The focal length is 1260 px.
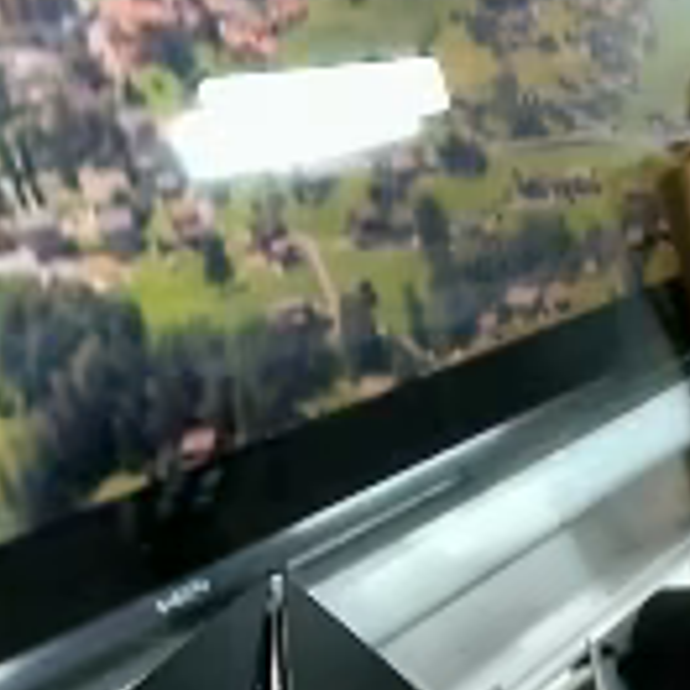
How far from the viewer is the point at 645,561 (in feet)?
2.368

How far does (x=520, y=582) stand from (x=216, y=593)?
18.6cm

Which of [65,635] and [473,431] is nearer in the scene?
[65,635]

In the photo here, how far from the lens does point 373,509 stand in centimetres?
57.6

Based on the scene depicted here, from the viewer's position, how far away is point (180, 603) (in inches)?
19.08

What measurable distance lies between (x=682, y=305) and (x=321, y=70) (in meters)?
0.346

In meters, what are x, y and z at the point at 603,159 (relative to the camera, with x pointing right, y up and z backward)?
(0.160, 0.114, -0.799)

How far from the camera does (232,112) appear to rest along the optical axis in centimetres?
55.8

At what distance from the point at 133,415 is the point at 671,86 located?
21.18 inches

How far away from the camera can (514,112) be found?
73.2 cm

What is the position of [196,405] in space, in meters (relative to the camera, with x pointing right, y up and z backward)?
(-0.061, -0.025, -0.513)

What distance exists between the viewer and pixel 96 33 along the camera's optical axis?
507mm

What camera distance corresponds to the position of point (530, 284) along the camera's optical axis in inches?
28.15

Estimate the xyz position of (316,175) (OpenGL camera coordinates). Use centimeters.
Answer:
(-1.4, 7.9, -59.3)

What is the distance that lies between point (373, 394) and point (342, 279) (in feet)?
0.185

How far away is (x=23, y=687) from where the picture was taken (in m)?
0.423

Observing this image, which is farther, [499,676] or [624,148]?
[624,148]

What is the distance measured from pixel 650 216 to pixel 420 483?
0.315 m

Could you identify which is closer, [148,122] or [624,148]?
[148,122]

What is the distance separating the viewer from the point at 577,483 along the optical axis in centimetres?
68.1

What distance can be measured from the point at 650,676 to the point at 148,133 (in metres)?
0.370
